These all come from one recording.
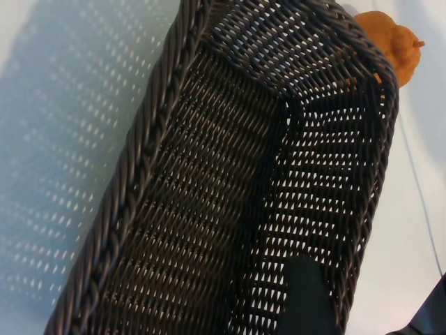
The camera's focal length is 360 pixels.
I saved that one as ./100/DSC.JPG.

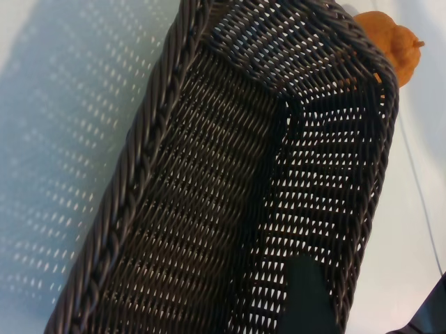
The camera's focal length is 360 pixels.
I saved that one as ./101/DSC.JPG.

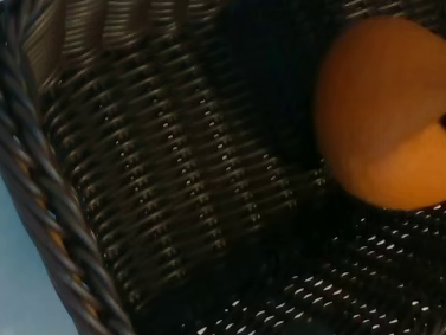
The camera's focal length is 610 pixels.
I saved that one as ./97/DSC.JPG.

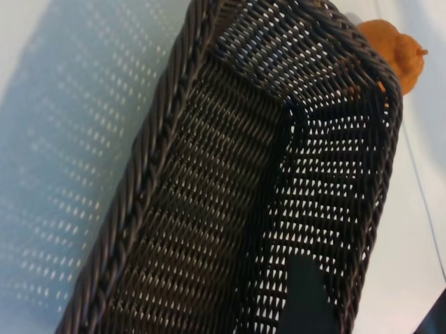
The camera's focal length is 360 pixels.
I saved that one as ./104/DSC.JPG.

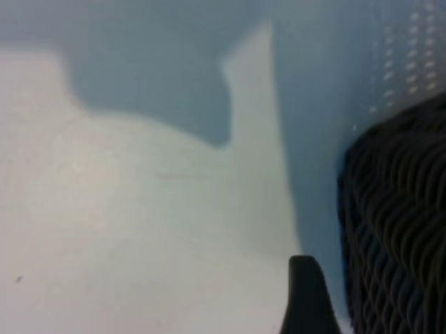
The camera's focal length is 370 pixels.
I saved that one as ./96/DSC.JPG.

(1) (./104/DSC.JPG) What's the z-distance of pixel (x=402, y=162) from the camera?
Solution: approximately 51.0 centimetres
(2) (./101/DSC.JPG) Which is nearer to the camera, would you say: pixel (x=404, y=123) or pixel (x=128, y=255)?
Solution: pixel (x=128, y=255)
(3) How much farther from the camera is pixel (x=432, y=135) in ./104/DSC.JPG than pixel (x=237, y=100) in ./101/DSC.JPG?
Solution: 23.5 centimetres
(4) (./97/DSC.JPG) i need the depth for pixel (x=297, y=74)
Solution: approximately 33.6 centimetres
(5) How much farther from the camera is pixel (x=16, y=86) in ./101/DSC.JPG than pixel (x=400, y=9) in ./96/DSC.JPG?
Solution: 8.8 centimetres
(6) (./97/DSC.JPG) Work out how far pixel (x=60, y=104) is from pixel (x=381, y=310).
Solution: approximately 17.3 centimetres
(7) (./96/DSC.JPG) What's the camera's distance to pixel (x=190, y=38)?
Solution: approximately 12.8 centimetres
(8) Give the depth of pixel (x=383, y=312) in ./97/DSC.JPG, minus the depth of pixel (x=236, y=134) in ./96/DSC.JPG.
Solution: 12.9 centimetres
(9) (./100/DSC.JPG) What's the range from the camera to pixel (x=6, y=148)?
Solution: approximately 23.9 centimetres
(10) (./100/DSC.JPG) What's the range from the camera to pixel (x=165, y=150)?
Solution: approximately 28.0 centimetres
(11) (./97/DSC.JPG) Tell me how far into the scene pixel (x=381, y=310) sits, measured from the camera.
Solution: approximately 28.4 centimetres
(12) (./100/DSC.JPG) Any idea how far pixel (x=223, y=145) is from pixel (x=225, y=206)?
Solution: approximately 5.5 centimetres
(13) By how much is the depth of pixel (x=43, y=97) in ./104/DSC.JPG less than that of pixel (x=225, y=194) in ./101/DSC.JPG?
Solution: 7.0 centimetres
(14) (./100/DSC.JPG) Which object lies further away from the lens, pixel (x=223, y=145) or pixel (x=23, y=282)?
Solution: pixel (x=223, y=145)
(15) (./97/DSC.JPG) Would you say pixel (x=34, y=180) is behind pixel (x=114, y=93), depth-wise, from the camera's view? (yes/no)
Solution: no
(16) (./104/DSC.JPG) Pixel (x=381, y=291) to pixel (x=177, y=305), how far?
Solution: approximately 32.7 centimetres
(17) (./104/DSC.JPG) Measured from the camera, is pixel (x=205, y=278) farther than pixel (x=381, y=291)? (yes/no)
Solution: no
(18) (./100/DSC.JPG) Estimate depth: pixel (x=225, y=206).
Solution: approximately 32.0 centimetres
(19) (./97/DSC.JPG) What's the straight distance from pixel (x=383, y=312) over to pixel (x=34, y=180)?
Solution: approximately 17.3 centimetres
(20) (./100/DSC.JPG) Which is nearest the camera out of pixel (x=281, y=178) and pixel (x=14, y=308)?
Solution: pixel (x=14, y=308)
